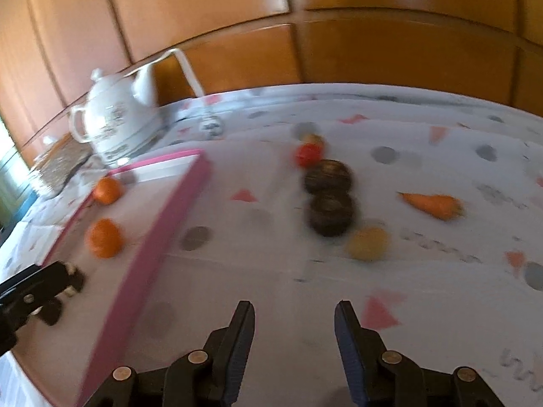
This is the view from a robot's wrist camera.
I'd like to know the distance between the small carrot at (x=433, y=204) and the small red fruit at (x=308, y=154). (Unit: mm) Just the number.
130
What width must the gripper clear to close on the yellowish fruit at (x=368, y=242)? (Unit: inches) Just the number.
1.1
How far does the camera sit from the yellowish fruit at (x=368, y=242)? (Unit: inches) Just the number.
6.9
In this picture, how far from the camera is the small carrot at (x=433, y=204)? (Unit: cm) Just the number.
19.8
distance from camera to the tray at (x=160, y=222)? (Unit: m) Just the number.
0.205
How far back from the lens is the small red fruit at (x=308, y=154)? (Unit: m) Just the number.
0.253
